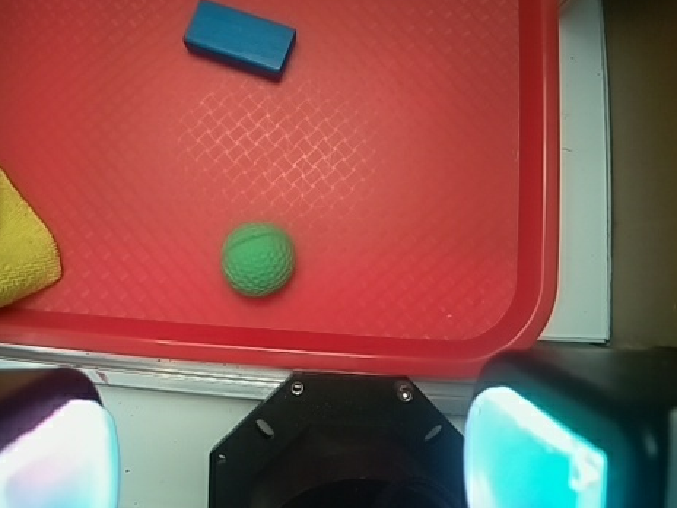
Less than 60 centimetres from the camera: is that where pixel <240, 475> is? True or false? True
How far does pixel <336, 206> lie from the point of view of this shot? No need to be exact. Reply in plain English. The picture puts pixel <336, 206> at a depth of 31 centimetres.
depth of pixel <143, 206>
No need to be exact. Reply in plain English. The z-distance from the camera to pixel <143, 206> is 30 centimetres.
depth from camera for pixel <483, 53>
No need to be exact. Reply in plain English. The estimated depth of pixel <483, 53> from the camera is 32 centimetres.
